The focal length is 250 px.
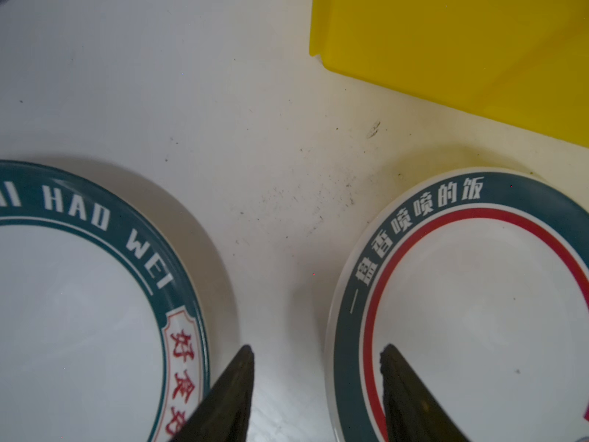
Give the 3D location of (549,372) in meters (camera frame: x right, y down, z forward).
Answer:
(0.148, 0.083, 0.133)

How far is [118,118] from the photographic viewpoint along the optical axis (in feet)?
0.458

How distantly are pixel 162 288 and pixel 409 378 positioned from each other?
0.108 m

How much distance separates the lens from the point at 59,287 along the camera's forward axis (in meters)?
0.130

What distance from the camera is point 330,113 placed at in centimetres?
14.4

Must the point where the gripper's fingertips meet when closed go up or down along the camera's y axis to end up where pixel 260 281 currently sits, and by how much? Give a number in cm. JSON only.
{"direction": "up", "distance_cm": 1.9}

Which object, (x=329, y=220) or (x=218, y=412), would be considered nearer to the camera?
(x=218, y=412)

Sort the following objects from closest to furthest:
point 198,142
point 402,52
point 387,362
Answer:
point 387,362
point 402,52
point 198,142

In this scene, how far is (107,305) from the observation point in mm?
130

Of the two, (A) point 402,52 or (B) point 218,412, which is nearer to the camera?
(B) point 218,412

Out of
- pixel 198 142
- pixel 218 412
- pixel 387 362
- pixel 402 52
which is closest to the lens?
pixel 218 412

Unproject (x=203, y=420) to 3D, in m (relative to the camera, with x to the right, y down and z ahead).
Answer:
(-0.023, 0.047, 0.066)

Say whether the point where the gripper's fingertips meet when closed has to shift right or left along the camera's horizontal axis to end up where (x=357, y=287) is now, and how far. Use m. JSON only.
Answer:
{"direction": "right", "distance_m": 0.023}

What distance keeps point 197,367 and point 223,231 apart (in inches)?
2.31

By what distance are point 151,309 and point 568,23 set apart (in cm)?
20.5

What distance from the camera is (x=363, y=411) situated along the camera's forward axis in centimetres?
11.9

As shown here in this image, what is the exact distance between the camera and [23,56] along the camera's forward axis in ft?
0.463

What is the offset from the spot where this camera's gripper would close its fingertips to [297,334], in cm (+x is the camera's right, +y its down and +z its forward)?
(-0.6, 0.7, 3.6)

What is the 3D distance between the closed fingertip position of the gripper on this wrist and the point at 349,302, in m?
0.033

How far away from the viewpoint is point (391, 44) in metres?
0.111

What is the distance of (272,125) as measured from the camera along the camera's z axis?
142 mm

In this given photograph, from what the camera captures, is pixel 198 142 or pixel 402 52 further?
pixel 198 142

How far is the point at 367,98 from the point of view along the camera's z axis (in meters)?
0.145

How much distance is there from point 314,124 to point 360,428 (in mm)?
148

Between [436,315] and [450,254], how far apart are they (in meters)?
0.034

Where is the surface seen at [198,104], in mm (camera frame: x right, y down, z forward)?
(-53, -60, 142)

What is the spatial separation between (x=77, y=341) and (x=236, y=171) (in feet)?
0.347
